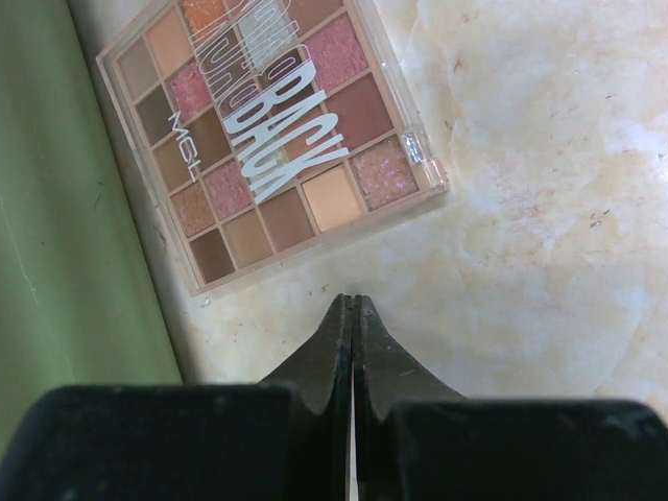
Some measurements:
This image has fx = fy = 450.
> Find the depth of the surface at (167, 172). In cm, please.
18.6 cm.
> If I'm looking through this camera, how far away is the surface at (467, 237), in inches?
5.2 in.
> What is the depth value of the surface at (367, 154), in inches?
5.6 in.
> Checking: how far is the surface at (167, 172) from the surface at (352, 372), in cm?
13.4 cm.
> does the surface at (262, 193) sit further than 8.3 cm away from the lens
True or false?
True.
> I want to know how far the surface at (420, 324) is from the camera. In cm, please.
14.3 cm.
